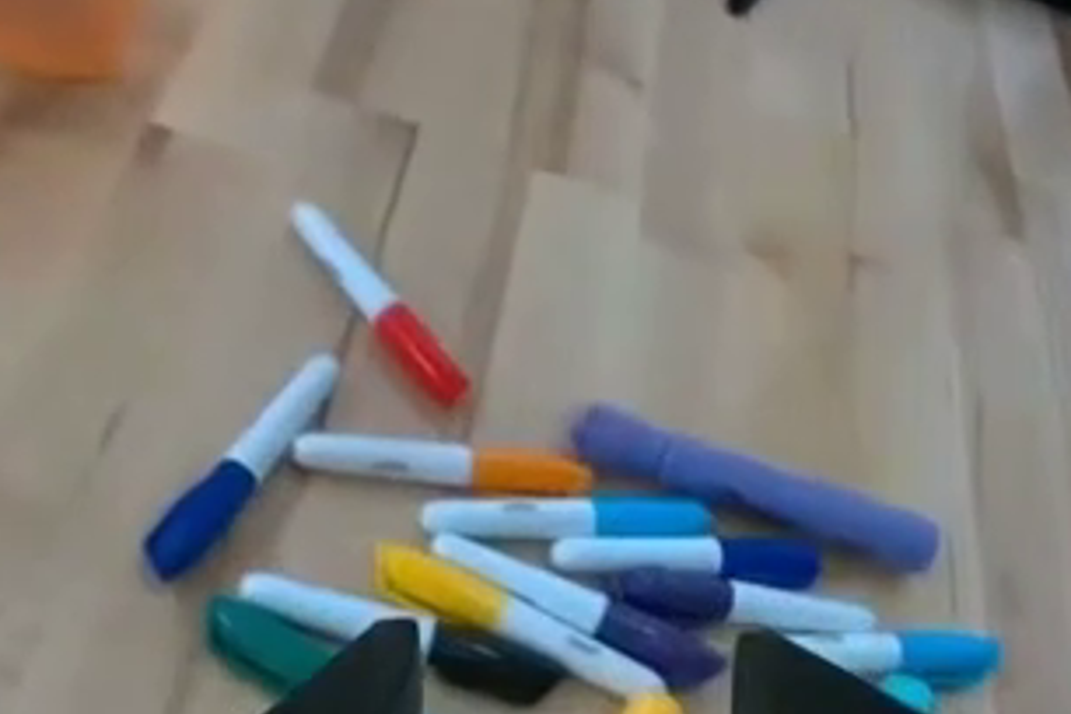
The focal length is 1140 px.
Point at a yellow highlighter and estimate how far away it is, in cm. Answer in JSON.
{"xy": [421, 579], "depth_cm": 30.1}
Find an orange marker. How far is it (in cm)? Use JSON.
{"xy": [505, 470], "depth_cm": 33.1}
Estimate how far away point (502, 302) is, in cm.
38.0
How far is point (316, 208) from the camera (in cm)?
37.8
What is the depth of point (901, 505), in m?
0.381
